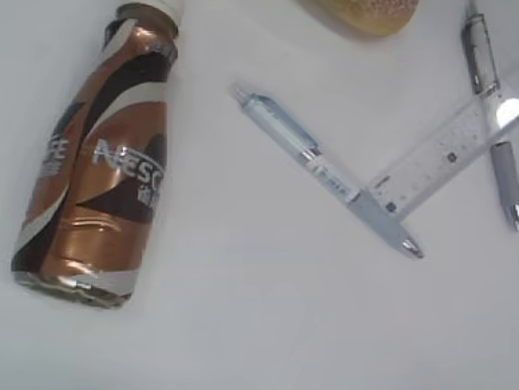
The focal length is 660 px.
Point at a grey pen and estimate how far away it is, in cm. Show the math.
Position in the image: (268, 115)
Edges: (236, 86), (421, 256)
Apparent size = √((421 − 236)² + (256 − 86)²) = 251 px
Actual size ≈ 14.6 cm
Depth = focal length × actual size ÷ apparent size = 660 × 14.6 ÷ 251 = 38.4 cm
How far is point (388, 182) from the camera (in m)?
0.396
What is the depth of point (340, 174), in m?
0.379
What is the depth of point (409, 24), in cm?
41.3
